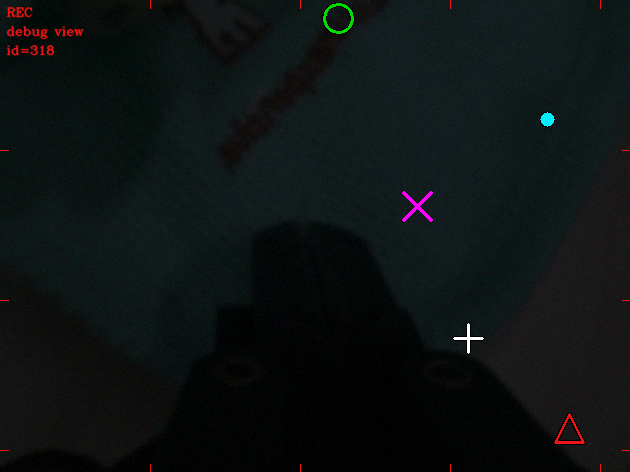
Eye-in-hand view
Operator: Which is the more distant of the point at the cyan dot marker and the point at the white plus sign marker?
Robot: point at the cyan dot marker
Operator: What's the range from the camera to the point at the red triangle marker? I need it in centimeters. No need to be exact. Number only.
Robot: 13
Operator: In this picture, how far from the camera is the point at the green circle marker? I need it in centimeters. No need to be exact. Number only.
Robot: 12
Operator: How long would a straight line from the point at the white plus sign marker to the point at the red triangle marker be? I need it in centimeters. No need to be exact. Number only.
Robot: 4
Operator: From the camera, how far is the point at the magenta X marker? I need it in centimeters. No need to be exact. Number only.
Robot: 11
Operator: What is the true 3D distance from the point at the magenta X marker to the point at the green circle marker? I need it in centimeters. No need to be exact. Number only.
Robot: 4
